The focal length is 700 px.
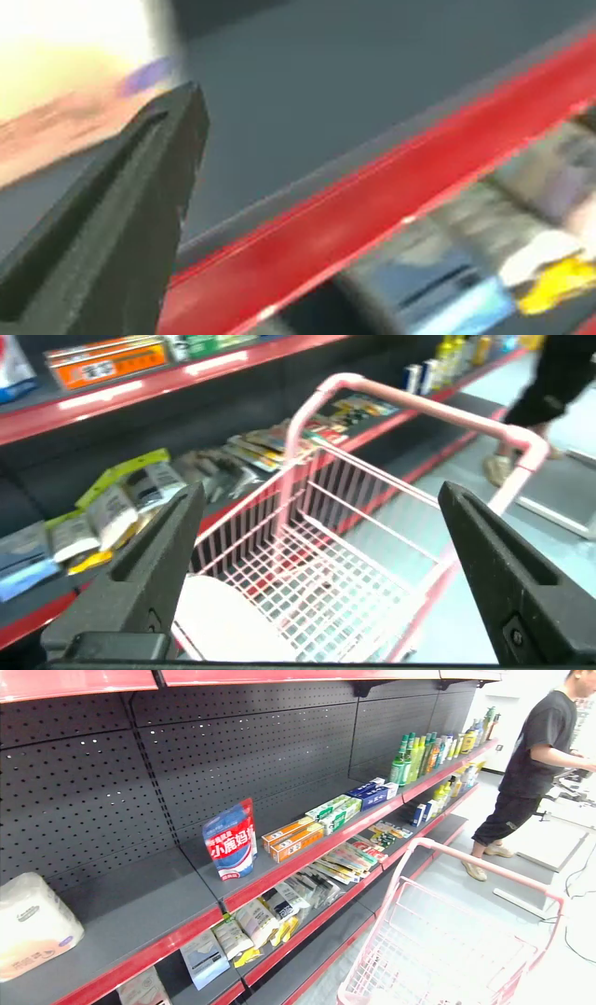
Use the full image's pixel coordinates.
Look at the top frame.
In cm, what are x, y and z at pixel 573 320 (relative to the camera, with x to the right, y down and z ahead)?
(29.5, 16.7, 71.7)

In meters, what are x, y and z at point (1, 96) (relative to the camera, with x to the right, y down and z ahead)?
(-0.129, -0.032, 0.335)

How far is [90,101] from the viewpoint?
1.160 feet

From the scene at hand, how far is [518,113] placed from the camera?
0.373 metres

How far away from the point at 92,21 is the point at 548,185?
602 millimetres

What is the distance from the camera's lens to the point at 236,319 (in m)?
0.328

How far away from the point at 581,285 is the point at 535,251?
0.069m

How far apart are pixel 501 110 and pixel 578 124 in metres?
0.507

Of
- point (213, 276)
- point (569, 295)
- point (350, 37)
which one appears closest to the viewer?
point (213, 276)

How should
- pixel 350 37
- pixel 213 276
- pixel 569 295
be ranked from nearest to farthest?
pixel 213 276 < pixel 350 37 < pixel 569 295

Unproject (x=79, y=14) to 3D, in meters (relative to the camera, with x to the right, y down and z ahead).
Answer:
(-0.094, -0.068, 0.326)

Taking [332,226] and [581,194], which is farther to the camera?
[581,194]

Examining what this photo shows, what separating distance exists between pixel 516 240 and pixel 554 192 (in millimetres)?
85

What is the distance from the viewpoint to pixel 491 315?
71.3 centimetres

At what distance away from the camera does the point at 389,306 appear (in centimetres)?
71.1

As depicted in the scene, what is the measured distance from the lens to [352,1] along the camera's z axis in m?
0.440

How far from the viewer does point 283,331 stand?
0.719m

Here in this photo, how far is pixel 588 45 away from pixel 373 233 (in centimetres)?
17.1

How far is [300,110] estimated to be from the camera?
0.365 metres

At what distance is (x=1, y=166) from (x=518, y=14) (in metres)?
0.286

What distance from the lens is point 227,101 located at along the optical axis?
0.383 meters

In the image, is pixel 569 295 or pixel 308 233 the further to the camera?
pixel 569 295
